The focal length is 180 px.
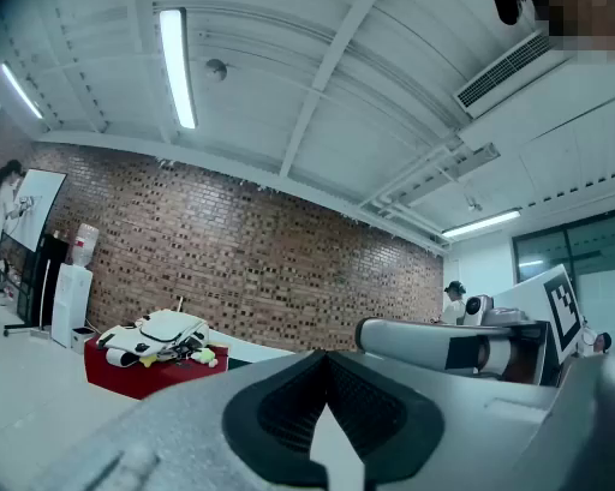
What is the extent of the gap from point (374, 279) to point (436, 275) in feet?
5.20

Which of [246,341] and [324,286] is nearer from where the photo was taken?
[246,341]

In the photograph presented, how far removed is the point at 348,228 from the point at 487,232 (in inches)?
101.37

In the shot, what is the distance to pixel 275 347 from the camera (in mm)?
1849

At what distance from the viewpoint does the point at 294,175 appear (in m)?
2.54

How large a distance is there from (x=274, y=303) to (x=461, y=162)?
270.9 cm

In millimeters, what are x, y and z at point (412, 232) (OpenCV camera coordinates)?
(1833, -259, 2887)

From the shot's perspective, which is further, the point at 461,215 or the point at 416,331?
the point at 461,215

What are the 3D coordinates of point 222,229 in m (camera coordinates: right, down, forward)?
(-0.969, -0.188, 2.002)

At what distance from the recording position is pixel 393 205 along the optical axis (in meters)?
2.31

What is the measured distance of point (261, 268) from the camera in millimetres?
2031

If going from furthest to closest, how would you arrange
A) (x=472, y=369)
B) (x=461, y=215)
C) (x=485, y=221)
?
(x=461, y=215) → (x=485, y=221) → (x=472, y=369)

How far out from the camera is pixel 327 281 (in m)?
2.24

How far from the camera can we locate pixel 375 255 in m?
2.57

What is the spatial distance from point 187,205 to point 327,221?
175.3cm

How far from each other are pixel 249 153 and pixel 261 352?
247.1cm

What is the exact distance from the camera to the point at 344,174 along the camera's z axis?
7.970ft

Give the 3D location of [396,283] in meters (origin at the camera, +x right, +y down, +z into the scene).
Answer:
(1.391, 0.587, 2.576)

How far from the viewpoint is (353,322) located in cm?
220.4

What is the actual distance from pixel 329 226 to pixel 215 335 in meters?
1.91

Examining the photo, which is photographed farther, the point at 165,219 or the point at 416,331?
the point at 165,219

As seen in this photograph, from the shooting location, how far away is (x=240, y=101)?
1608mm

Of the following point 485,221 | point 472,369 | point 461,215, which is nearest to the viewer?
point 472,369
